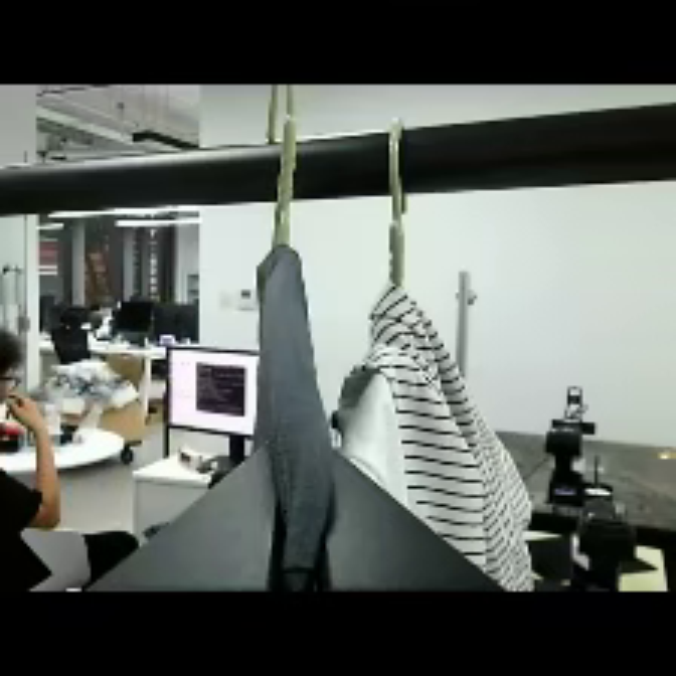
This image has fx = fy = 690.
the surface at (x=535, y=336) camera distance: 1.925 meters
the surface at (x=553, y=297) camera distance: 1.908 meters
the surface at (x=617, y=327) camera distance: 1.849 meters
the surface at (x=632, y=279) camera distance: 1.837 meters
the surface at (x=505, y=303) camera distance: 1.955 meters
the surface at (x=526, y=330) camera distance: 1.933 meters
